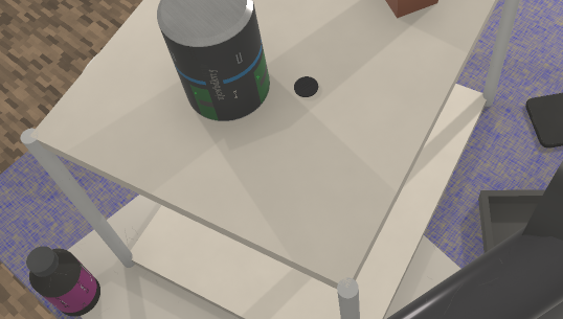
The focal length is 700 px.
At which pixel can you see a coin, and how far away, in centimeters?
(306,87), 60.9 centimeters

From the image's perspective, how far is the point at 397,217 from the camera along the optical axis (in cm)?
84.6

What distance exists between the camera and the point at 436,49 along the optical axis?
617mm

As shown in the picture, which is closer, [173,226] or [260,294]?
[260,294]

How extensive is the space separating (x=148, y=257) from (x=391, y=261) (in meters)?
0.294

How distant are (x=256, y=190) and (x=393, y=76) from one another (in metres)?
0.160

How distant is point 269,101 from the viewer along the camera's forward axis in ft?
1.996

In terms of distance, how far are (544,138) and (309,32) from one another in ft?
1.343

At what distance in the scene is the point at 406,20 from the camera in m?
0.637

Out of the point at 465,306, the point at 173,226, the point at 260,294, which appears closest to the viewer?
the point at 465,306

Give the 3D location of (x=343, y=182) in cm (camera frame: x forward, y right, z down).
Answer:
(56.1, 5.0, 1.9)

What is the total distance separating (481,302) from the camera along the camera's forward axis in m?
0.408

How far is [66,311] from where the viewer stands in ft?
2.718

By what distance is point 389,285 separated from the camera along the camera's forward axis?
805mm

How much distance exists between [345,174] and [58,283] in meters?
0.381

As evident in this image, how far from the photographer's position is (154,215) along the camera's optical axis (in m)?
0.901

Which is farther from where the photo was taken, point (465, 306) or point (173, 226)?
point (173, 226)

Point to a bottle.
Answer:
[63,280]

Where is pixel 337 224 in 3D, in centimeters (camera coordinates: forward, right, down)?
(54.3, 4.4, 5.1)
